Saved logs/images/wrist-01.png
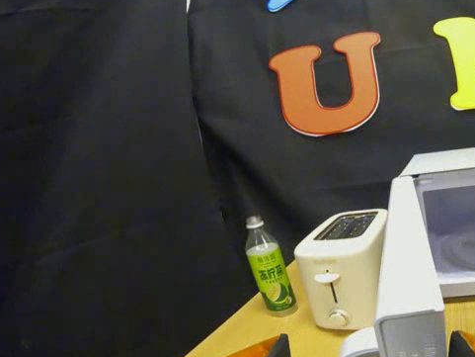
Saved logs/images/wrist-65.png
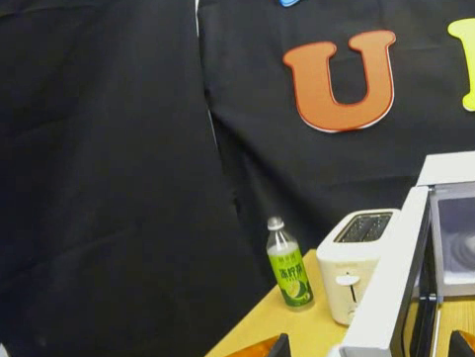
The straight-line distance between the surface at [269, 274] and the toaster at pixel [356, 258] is 60 cm.
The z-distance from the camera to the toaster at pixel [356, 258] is 42 cm.
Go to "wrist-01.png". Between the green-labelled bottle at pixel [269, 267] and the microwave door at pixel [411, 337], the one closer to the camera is the microwave door.
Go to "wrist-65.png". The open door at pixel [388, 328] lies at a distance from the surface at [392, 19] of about 83 cm.
